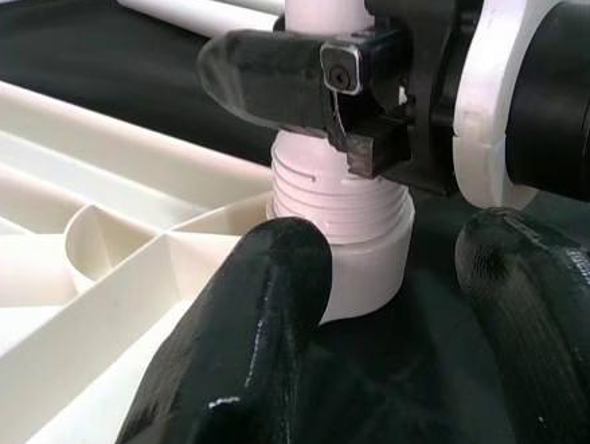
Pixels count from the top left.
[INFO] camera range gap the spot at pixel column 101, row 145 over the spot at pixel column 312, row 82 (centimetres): 15
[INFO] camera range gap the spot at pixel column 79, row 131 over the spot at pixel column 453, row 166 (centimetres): 16
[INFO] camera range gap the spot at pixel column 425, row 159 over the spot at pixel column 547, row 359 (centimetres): 7
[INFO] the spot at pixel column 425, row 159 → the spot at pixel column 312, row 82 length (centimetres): 3
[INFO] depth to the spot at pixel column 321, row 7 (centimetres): 14
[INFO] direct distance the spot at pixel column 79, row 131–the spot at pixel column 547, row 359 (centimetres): 27
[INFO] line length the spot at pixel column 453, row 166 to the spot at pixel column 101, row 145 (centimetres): 20
